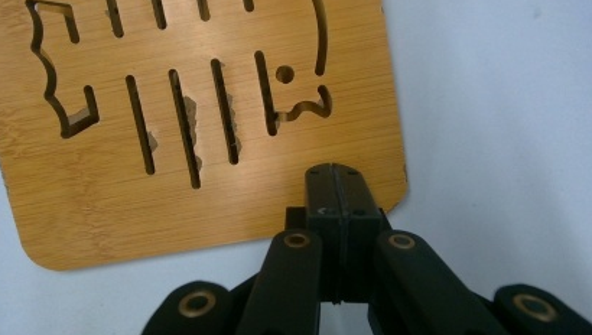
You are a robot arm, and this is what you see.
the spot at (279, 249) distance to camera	6.5 cm
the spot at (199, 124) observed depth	10.8 cm
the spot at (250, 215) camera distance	11.0 cm
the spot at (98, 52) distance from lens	10.5 cm
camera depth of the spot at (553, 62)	12.5 cm
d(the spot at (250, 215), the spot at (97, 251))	5.7 cm
